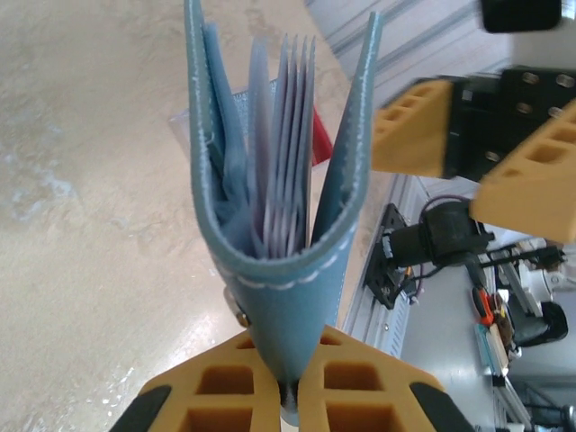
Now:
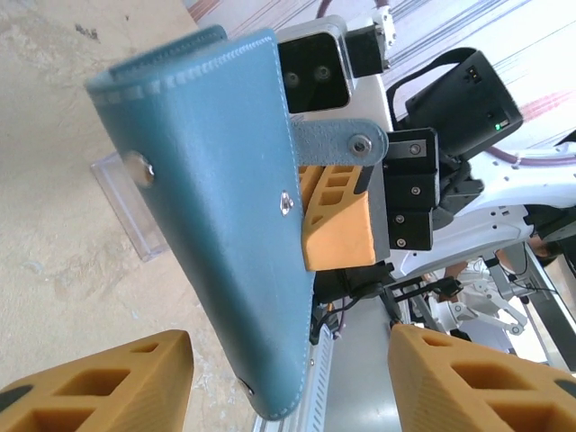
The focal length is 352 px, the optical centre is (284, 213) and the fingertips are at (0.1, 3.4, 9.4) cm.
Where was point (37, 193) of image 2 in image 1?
[120, 149]
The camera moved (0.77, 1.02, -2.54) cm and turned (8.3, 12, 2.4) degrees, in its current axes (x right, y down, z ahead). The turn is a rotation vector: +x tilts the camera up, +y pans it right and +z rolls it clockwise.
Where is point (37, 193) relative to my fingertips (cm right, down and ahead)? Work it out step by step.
Match in image 1: (120, 149)
Lens distortion: small, but the point shifts too little to triangulate reliably
Estimated depth ~ 27.3 cm
Right of the camera ~ -19.4 cm
Down from the camera ~ -1.6 cm
From the fingertips = (right, down, depth) - fingertips = (-19.4, -1.6, 27.3) - (0.1, 3.4, 9.4) = (-19.5, -5.0, 17.9) cm
Would the fingertips close on that exact spot? no
